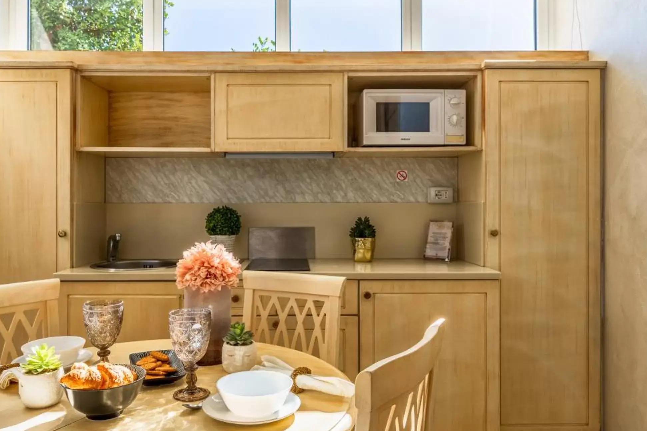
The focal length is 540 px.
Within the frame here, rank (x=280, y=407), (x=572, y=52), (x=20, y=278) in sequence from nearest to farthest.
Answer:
(x=280, y=407) → (x=20, y=278) → (x=572, y=52)

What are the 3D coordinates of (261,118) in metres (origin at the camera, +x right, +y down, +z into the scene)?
(-0.31, -0.47, 2.58)

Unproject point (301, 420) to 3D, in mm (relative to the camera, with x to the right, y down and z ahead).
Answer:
(-48, 420, 1097)

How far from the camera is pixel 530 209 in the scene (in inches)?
103

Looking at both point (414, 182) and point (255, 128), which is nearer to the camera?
point (255, 128)

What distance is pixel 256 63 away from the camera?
9.07 feet

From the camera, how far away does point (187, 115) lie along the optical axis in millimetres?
2944

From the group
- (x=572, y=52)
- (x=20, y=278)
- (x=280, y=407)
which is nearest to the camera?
(x=280, y=407)

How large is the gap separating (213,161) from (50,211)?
908 millimetres

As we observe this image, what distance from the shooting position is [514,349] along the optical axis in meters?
2.60

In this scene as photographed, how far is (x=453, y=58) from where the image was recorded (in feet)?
9.66

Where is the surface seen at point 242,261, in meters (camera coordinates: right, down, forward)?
(-0.45, 0.25, 2.93)

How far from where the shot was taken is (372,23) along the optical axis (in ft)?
10.2

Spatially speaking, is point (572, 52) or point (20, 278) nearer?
point (20, 278)

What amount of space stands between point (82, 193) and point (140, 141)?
0.51 meters

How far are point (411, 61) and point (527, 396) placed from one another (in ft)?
5.83

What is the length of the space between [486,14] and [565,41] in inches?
17.7

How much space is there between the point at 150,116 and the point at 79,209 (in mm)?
711

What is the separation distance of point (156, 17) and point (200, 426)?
2587 mm

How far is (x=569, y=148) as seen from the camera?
2619mm

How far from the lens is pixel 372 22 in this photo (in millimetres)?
3105

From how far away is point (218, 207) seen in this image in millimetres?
2947

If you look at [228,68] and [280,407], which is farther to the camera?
[228,68]
